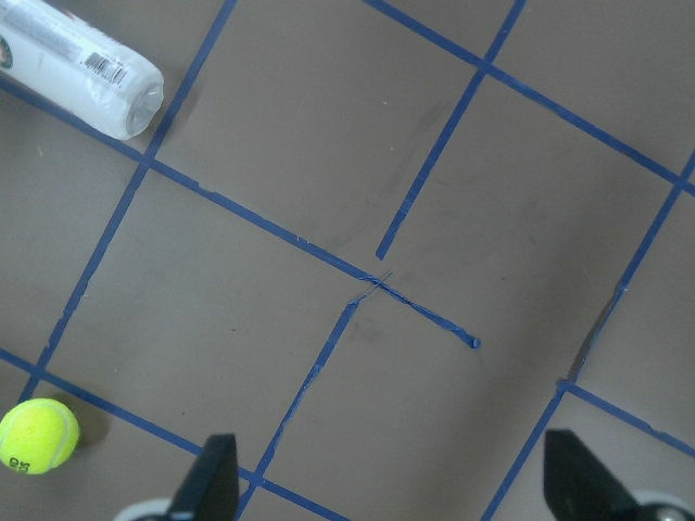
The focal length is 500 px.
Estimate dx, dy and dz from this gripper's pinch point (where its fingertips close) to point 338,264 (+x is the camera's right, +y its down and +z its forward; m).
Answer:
(-0.023, -0.056, 0.340)

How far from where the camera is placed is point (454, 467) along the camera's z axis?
525 millimetres

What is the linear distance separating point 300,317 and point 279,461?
15.1 cm

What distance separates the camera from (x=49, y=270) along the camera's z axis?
0.488m

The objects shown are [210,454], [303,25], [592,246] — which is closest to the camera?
[210,454]

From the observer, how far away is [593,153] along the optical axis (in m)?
0.503

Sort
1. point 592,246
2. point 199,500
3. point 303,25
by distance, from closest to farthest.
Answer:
point 199,500
point 303,25
point 592,246

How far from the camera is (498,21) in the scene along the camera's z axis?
48.7 centimetres

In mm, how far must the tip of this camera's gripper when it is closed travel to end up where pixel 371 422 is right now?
371

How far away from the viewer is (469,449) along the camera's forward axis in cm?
52.4

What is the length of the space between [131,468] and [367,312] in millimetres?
286

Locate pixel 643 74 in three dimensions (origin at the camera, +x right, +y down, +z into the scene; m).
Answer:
(0.292, -0.187, 0.498)

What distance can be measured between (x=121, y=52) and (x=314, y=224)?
221 mm

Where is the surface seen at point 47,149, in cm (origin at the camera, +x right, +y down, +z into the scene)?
(-28.7, -10.8, 47.8)

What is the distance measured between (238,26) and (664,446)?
0.611 meters

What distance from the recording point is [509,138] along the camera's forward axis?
498 millimetres

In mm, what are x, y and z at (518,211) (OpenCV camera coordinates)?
(170, -51, 505)

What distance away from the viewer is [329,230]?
0.497 meters

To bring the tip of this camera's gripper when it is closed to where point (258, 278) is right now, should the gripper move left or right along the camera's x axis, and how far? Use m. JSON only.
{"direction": "left", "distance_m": 0.101}

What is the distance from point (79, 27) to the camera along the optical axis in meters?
0.413

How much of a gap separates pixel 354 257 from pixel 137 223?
0.700 feet

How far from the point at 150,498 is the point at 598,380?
47.7 centimetres

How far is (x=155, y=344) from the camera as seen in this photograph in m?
0.499

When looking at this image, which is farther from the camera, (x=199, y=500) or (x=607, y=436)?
(x=607, y=436)

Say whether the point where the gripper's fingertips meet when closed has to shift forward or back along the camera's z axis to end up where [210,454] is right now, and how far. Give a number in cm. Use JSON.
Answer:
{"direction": "back", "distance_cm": 2.8}

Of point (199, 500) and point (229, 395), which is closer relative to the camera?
point (199, 500)

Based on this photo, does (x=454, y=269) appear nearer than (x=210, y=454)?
No
